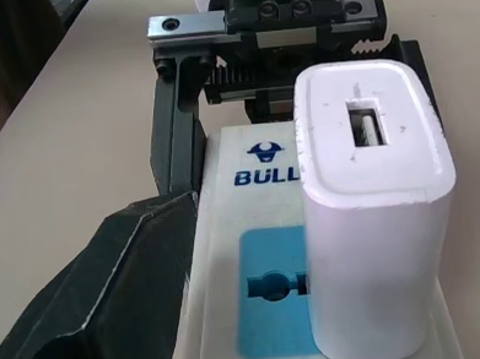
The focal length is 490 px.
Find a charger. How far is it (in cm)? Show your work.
Location: (368, 221)
Endpoints: (306, 216), (449, 205)
Span in the image = √((449 − 306)² + (216 − 205)²) = 143 px
True span ≈ 2.2 cm
Distance from the camera = focal length × true span ÷ span in the image = 490 × 2.2 ÷ 143 = 7.5 cm
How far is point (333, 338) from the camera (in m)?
0.087
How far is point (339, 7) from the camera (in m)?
0.144
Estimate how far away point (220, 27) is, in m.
0.151
